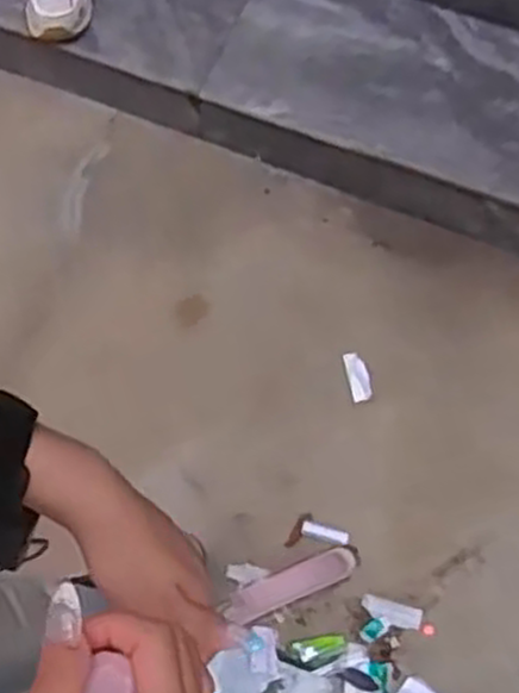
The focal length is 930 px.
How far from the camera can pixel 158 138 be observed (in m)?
1.577

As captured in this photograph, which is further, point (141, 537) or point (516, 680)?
point (516, 680)

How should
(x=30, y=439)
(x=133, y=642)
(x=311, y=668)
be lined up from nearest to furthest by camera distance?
1. (x=133, y=642)
2. (x=30, y=439)
3. (x=311, y=668)

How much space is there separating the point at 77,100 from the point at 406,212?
1.865 ft

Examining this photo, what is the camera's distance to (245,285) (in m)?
1.536

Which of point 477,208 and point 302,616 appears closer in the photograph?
point 302,616

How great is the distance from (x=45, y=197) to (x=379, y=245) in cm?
55.2

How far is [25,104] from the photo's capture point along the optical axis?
1.602 meters

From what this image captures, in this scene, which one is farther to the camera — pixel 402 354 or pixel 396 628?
pixel 402 354

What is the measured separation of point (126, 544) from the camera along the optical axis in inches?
18.07

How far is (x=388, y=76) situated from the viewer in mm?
1533

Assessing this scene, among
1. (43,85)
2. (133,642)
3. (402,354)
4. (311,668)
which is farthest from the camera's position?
(43,85)

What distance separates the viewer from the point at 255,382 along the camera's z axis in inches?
58.27

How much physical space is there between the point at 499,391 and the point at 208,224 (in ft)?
1.743

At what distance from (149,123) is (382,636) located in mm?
897

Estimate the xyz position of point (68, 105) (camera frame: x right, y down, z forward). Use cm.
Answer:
(-32.1, -39.6, 159.1)

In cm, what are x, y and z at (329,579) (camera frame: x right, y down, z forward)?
(8.6, 28.5, 112.1)

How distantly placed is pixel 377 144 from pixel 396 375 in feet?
1.142

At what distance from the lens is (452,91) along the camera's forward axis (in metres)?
1.519

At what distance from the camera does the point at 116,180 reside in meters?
1.574

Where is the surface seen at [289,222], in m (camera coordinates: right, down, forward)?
(0.045, -0.194, 1.549)

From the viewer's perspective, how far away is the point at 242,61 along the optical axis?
1.528 m

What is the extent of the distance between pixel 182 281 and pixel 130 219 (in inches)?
5.40
